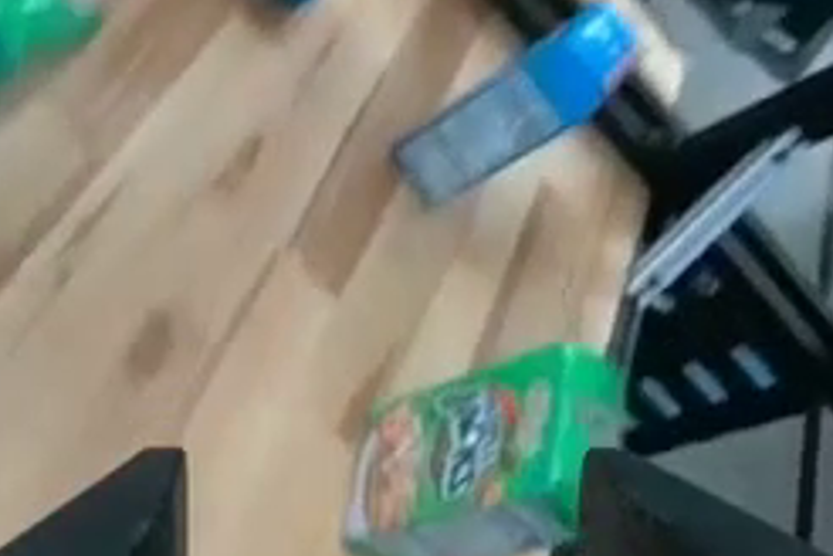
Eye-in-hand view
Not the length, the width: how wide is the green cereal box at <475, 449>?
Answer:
Around 8.3 centimeters
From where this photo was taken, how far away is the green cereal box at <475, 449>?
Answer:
Around 47.0 centimeters
